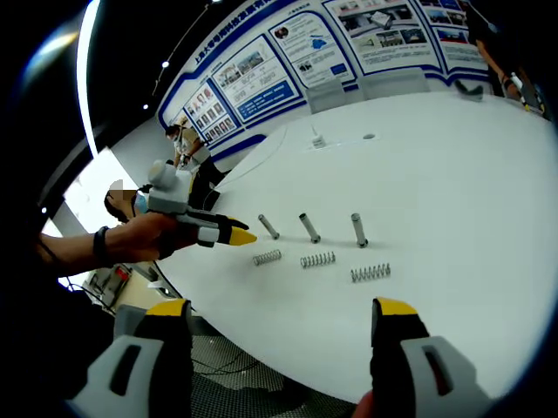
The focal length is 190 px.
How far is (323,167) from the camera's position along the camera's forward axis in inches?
18.36

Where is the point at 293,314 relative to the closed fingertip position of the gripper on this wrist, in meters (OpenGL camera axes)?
(0.010, -0.070, -0.093)

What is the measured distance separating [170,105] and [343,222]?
443.8cm

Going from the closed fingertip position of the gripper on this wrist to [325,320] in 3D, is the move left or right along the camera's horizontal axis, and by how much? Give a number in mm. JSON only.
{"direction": "right", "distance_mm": 48}

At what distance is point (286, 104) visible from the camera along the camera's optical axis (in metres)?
2.17

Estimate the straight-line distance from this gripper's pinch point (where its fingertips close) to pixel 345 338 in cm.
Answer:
10.8

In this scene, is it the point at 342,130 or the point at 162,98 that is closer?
the point at 342,130

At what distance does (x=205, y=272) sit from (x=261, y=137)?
2.80 metres

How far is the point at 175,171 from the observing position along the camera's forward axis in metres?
0.22

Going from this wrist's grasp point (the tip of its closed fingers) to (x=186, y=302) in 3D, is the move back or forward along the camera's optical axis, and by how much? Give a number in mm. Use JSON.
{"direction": "back", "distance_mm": 29}

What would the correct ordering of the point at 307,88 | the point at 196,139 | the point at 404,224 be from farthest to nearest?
1. the point at 196,139
2. the point at 307,88
3. the point at 404,224

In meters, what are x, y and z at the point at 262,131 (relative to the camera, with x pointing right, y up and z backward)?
(-0.314, 1.342, -2.693)

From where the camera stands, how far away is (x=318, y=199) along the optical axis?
37.6 cm

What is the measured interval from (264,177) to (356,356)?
565 millimetres

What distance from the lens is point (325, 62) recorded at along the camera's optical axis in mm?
1484

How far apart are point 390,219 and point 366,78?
0.98 meters

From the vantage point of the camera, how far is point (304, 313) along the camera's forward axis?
21.4cm

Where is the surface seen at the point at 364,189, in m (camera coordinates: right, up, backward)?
(0.159, 0.052, -0.327)

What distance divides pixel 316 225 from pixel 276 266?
0.333 ft

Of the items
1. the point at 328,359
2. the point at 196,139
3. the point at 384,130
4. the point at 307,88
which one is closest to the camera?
the point at 328,359

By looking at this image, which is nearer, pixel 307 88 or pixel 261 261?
pixel 261 261

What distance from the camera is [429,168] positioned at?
10.59 inches

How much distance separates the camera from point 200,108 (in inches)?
108.05

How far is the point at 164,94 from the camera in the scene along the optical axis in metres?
2.73

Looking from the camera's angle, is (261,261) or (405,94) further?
(405,94)

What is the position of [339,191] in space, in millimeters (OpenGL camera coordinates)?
(117, 51, -363)

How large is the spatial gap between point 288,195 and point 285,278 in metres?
0.23
